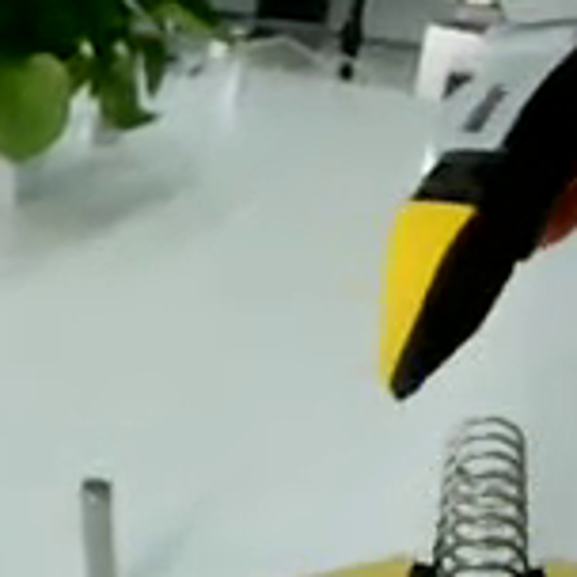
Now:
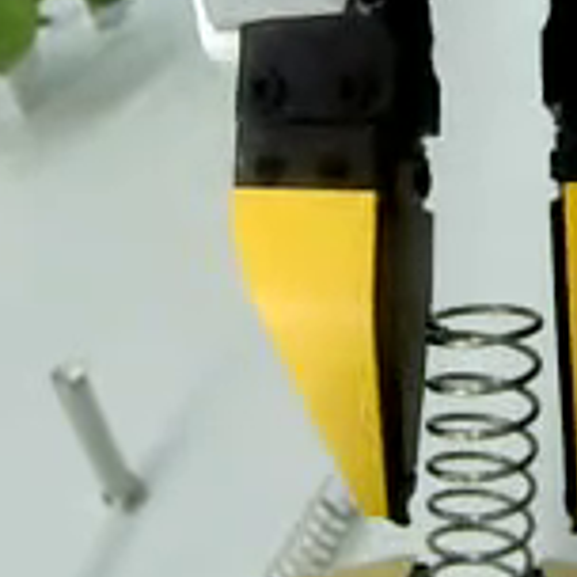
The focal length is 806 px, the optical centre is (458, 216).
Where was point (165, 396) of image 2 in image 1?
[147, 521]
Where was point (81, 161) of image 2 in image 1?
[72, 272]
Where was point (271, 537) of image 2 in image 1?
out of view
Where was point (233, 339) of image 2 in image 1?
[214, 486]
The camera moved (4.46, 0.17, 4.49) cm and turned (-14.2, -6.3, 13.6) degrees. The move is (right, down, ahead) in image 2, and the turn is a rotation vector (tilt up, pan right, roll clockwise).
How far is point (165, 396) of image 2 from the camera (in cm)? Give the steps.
Match in image 1: (147, 521)
Lens distortion: too large to triangulate
Estimated depth: about 30.0 cm
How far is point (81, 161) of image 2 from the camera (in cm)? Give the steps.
Match in image 1: (72, 272)
Lens distortion: too large to triangulate
Estimated depth: about 51.5 cm
